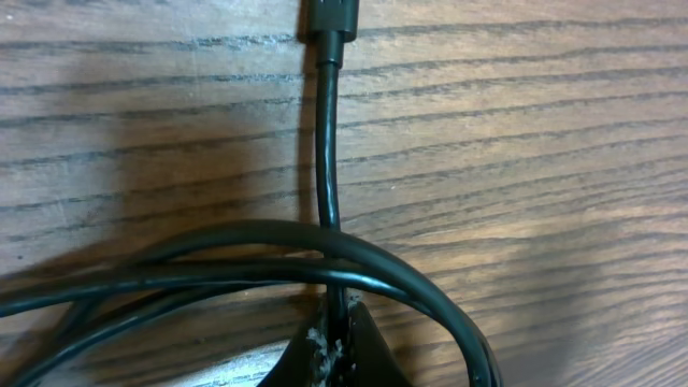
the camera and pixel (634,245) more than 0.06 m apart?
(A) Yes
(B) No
A
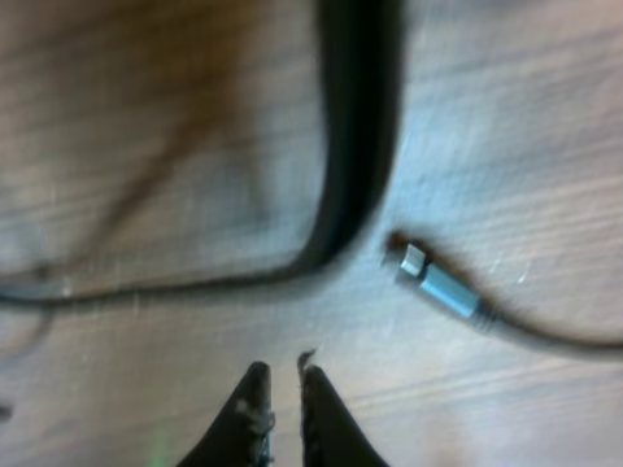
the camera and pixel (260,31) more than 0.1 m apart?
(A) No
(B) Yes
A
